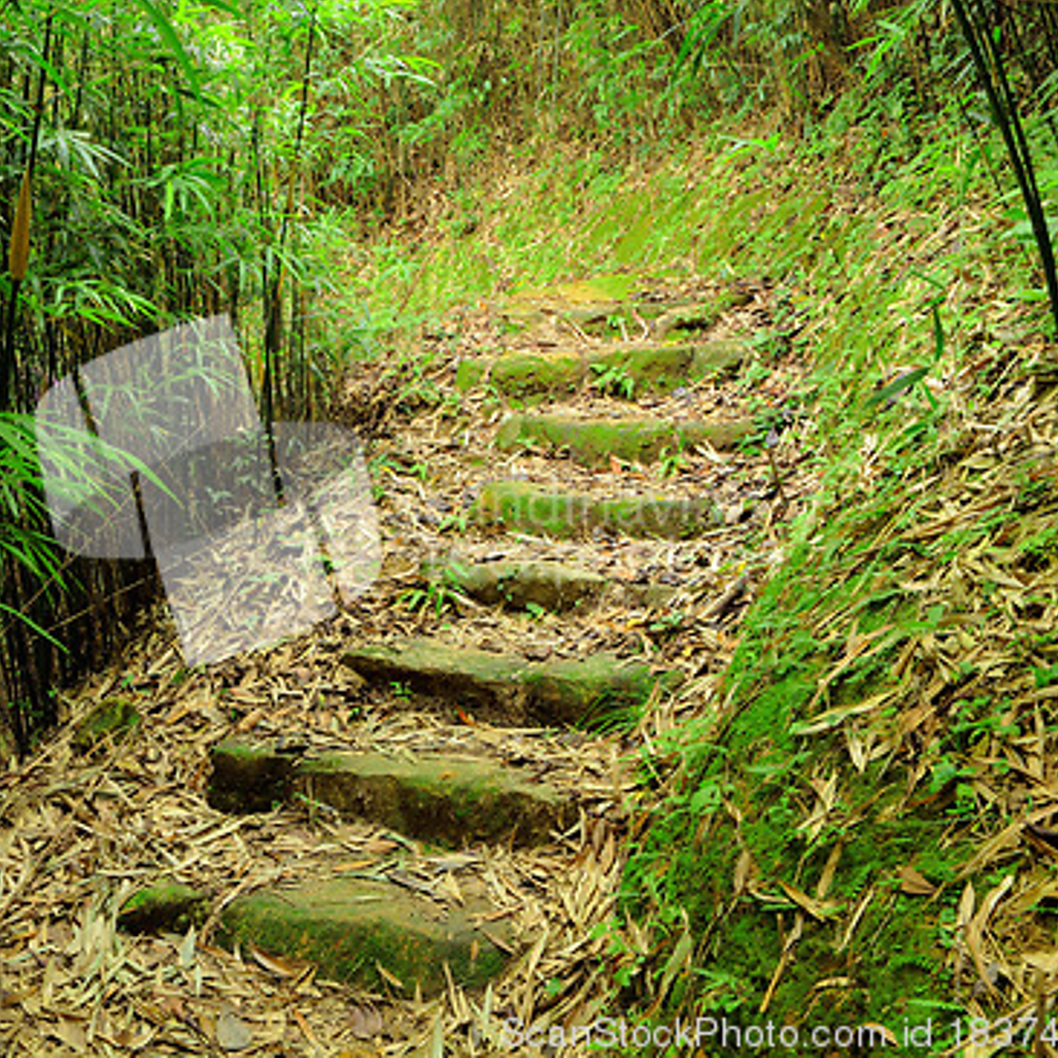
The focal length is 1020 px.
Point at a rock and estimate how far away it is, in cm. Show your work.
Position in the image: (510, 680)
Edges: (345, 663), (674, 683)
Size in pixels = √((674 − 345)² + (683 − 663)²) = 330 px
Actual size ≈ 80.0 cm
Distance from the camera = focal length × actual size / size in pixels = 1020 × 80.0 / 330 = 247.3 cm
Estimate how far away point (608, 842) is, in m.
2.045
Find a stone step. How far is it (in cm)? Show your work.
Position in the image: (391, 793)
Edges: (212, 770), (568, 813)
Size in pixels = √((568 − 212)² + (813 − 770)²) = 359 px
Actual size ≈ 80.0 cm
Distance from the camera = focal length × actual size / size in pixels = 1020 × 80.0 / 359 = 227.3 cm
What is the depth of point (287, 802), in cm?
242.1
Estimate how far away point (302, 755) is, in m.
2.436
